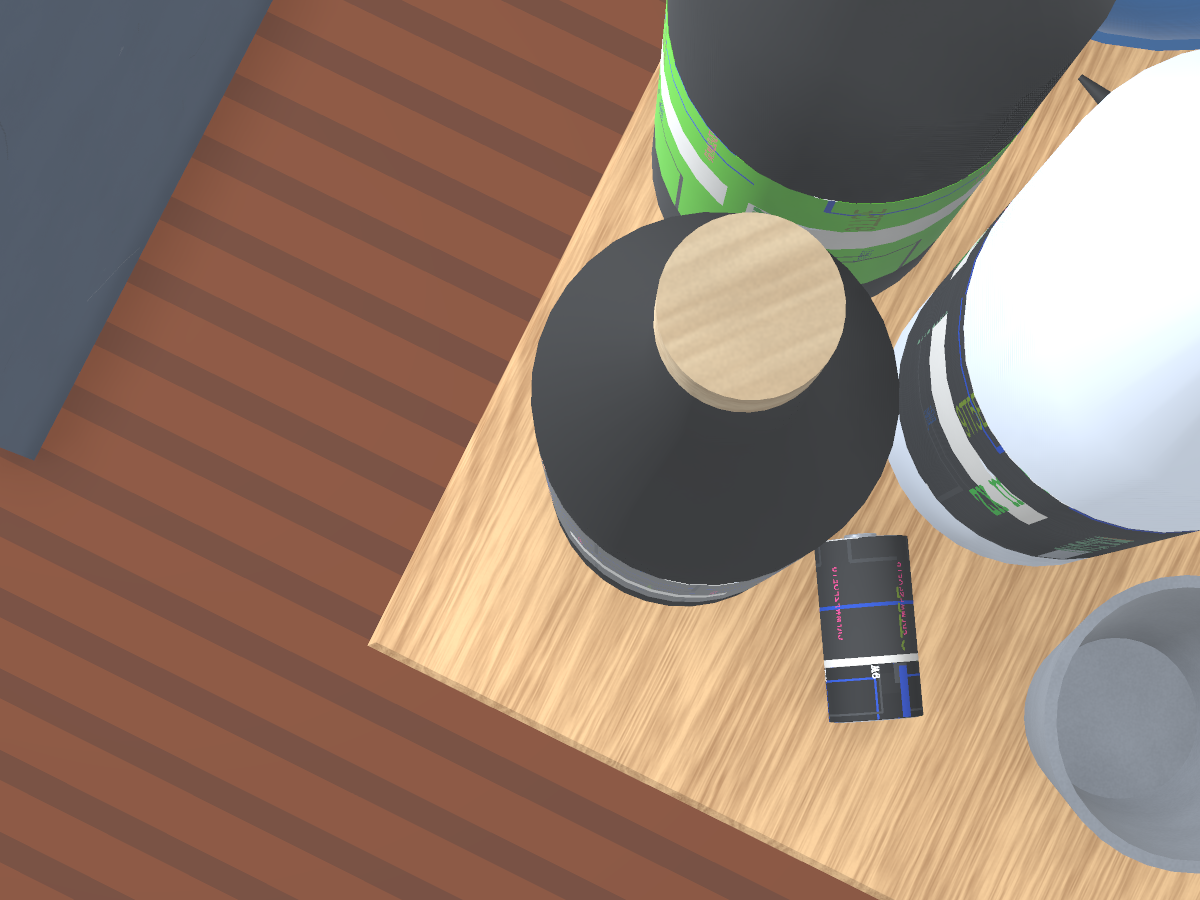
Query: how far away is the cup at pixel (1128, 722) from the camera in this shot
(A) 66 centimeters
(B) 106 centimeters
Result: A
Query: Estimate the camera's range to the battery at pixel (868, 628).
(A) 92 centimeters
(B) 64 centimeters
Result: B
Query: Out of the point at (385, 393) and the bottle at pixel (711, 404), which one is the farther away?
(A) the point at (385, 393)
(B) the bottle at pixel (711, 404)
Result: A
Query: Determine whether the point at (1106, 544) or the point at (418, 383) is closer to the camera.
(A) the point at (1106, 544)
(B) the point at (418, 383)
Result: A
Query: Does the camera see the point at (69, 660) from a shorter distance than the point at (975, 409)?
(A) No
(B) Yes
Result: A
